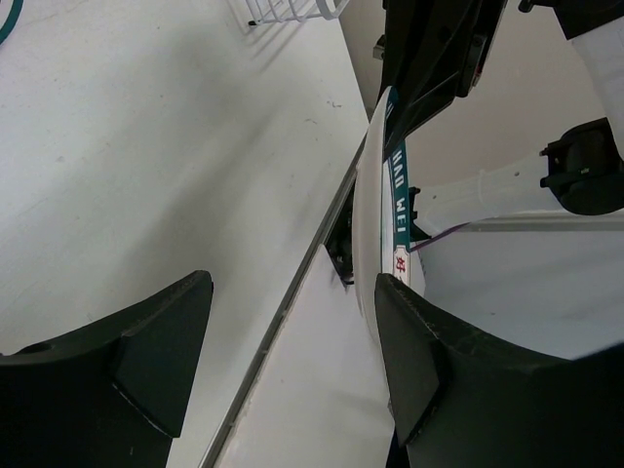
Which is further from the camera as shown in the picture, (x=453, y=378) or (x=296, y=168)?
(x=296, y=168)

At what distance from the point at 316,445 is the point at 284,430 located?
11.0 cm

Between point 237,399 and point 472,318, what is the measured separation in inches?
48.28

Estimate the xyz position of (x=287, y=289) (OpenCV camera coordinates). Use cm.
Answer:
(-2.4, 7.2, 53.6)

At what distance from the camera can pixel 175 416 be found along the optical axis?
0.113 meters

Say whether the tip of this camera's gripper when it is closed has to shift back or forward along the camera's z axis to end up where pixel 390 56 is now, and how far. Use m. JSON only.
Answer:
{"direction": "forward", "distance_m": 0.082}

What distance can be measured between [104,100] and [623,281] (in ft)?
4.318

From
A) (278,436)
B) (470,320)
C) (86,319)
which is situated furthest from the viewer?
(470,320)

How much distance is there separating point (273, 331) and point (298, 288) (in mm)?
80

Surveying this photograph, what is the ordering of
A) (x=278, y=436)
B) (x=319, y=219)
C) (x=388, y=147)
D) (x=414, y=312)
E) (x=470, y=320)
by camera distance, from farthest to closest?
(x=470, y=320)
(x=319, y=219)
(x=278, y=436)
(x=388, y=147)
(x=414, y=312)

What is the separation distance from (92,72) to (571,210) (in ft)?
1.682

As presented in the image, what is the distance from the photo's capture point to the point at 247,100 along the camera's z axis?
46.0cm

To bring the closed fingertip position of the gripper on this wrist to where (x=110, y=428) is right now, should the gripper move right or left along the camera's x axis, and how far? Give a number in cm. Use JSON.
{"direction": "left", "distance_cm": 3.4}

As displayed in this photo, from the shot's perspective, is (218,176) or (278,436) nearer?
(218,176)

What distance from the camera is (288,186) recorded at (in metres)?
0.538

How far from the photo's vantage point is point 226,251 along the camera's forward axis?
1.409 ft

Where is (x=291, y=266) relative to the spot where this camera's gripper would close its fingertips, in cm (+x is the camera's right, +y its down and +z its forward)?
(-1.4, 2.4, 39.6)

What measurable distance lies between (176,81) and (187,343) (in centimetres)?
32.0

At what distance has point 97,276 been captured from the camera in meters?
0.300

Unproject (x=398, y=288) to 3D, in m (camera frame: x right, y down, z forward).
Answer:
(0.030, 0.016, 0.121)

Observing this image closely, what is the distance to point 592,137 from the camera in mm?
424

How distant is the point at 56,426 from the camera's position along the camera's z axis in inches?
2.45

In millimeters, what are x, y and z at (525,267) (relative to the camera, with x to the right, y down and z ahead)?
(655, 89, 1128)

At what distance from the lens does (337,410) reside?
0.660 m

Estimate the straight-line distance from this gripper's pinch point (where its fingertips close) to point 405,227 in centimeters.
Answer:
16.7

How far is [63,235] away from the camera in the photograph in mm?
278
